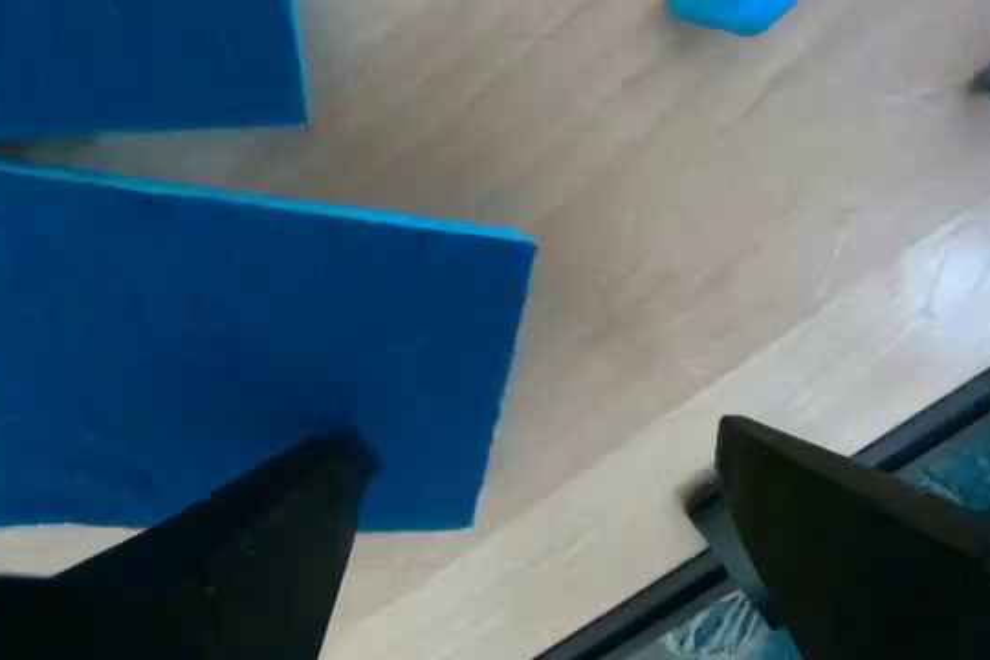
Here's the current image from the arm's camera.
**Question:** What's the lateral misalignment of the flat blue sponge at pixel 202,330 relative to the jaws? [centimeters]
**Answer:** 5.7 to the left

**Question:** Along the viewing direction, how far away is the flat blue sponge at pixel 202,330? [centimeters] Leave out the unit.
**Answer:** 9.9

